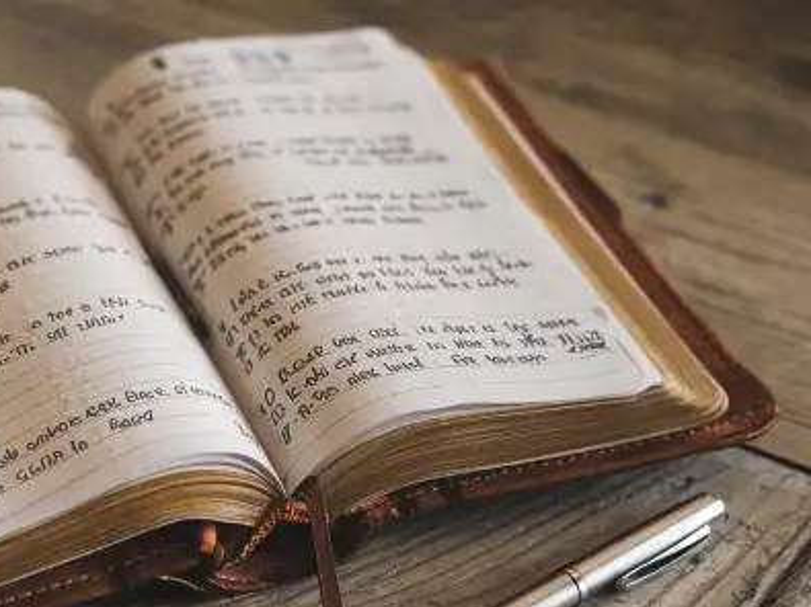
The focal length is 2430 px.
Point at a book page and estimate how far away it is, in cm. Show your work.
Position in the image: (348, 243)
Endpoints: (118, 70), (627, 394)
Span in pixels = sqrt((627 - 118)^2 + (394 - 70)^2) = 603 px
Actual span: about 21.9 cm
Depth = focal length * actual span / span in pixels = 2430 * 21.9 / 603 = 88.3 cm
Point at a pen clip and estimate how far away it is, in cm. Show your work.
Position in the image: (664, 560)
Endpoints: (616, 589), (711, 530)
Span in pixels = sqrt((711 - 616)^2 + (589 - 530)^2) = 112 px
Actual span: about 3.8 cm
Depth = focal length * actual span / span in pixels = 2430 * 3.8 / 112 = 82.4 cm
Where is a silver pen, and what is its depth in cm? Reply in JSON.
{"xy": [575, 587], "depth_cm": 81.6}
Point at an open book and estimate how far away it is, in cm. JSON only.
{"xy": [150, 327], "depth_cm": 82.9}
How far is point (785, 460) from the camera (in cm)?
87.8
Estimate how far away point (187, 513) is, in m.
0.78
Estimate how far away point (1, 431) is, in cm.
79.9
